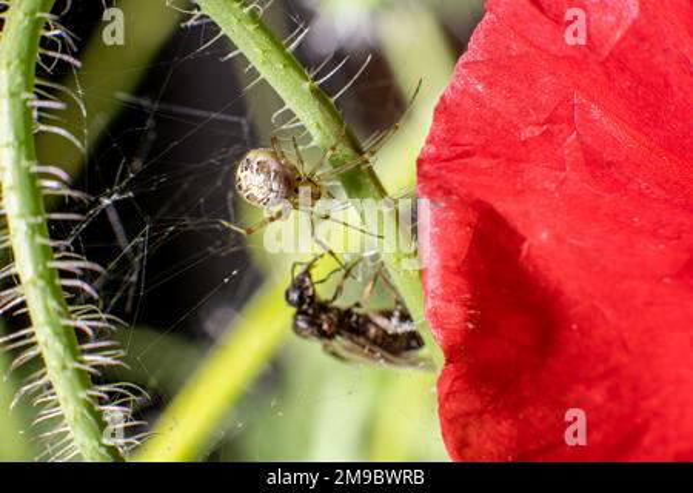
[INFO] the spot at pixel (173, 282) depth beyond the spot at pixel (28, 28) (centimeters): 2.1
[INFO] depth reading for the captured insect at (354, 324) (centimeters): 7.7
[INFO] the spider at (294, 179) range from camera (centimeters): 7.2
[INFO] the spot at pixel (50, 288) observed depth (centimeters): 5.8
